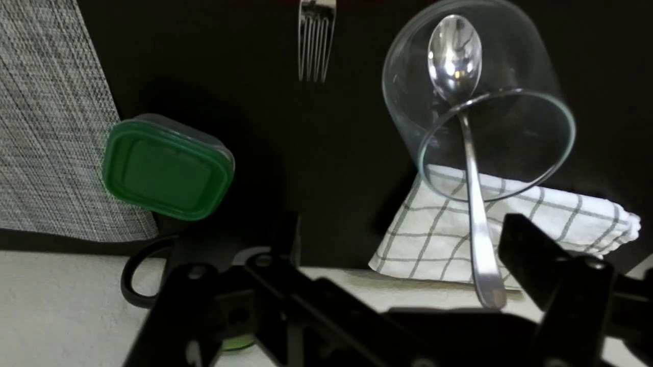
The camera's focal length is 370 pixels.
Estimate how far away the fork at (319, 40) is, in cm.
25.0
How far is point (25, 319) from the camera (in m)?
0.38
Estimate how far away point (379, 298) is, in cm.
44.3
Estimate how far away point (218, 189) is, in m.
0.30
